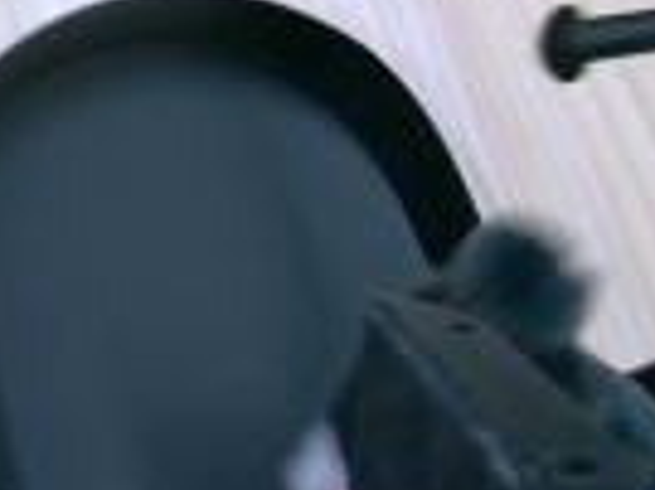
the point at x=2, y=278 distance to camera (cm) = 29.2
direct distance the point at x=283, y=167–the point at x=604, y=55 (cm) = 18.9
estimated depth of the point at x=162, y=99 (cm) = 31.9
